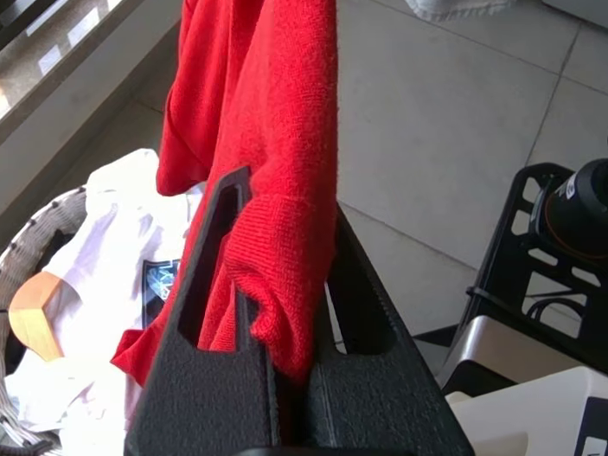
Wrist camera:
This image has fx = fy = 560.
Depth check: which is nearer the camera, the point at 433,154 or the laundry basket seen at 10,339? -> laundry basket seen at 10,339
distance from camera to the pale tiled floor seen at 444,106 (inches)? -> 53.3
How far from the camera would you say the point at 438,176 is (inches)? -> 49.6
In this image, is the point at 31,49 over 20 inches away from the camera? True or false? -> true
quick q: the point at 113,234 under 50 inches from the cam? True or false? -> true
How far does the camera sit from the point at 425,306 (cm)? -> 111.8
